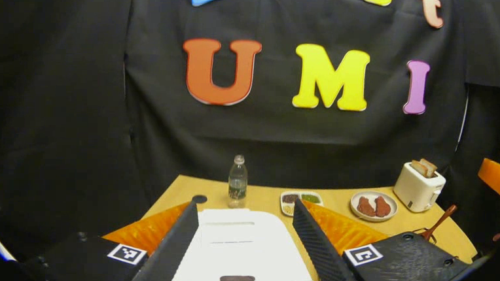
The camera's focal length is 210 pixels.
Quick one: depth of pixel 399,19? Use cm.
62 centimeters.

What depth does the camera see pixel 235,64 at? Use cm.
77 centimeters.

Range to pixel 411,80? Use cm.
71 centimeters.

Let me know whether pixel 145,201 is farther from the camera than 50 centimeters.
Yes.

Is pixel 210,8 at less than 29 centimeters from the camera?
No.

